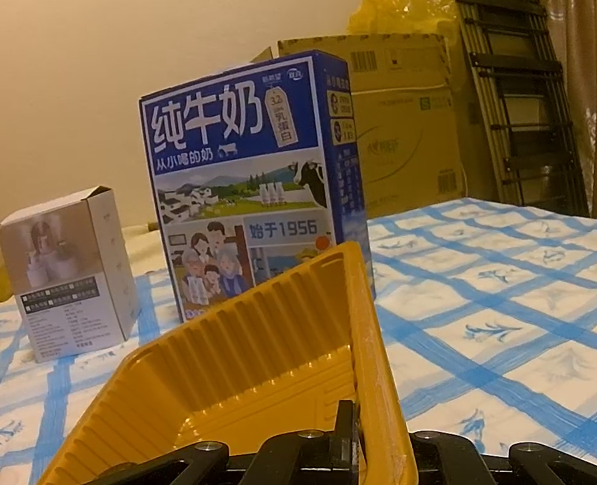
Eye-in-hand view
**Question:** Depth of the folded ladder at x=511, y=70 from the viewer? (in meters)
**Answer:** Approximately 1.48 m.

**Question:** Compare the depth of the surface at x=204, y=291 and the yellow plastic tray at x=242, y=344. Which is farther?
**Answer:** The surface at x=204, y=291.

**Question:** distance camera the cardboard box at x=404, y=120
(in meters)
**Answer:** Approximately 0.95 m.

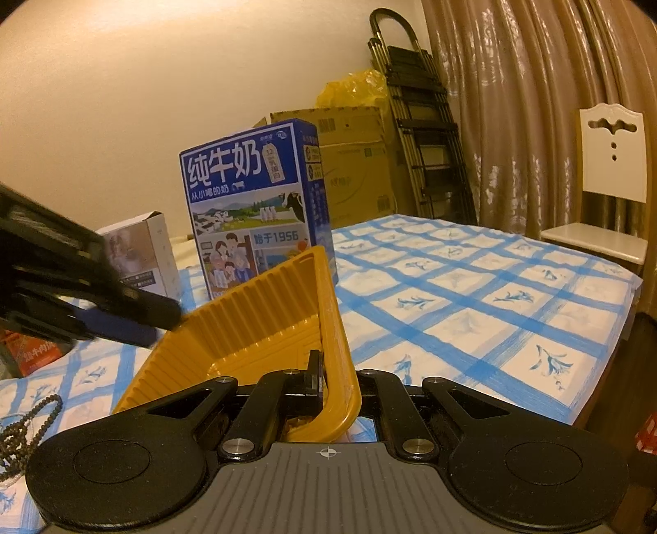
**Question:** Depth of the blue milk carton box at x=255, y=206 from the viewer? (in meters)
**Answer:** Approximately 0.45 m.

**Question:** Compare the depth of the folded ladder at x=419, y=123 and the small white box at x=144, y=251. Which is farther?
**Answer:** The folded ladder.

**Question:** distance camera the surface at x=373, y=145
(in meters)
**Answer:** Approximately 0.94 m.

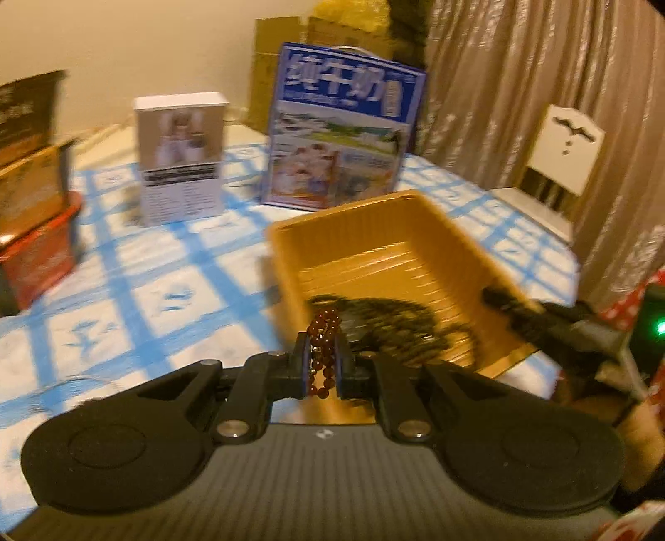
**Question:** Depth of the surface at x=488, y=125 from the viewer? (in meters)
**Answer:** Approximately 1.41 m.

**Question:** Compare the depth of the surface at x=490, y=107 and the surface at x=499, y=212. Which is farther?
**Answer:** The surface at x=490, y=107.

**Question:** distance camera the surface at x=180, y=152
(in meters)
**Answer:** Approximately 0.38 m.

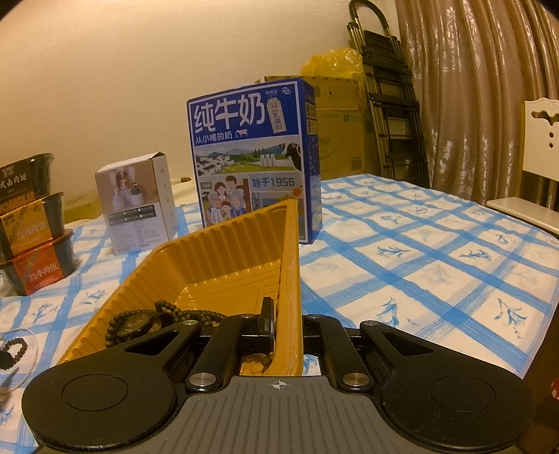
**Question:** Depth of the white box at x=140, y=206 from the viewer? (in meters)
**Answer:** Approximately 0.45 m.

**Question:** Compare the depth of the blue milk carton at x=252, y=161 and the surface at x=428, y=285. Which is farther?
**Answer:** The blue milk carton at x=252, y=161.

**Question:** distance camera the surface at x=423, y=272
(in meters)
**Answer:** Approximately 0.32 m.

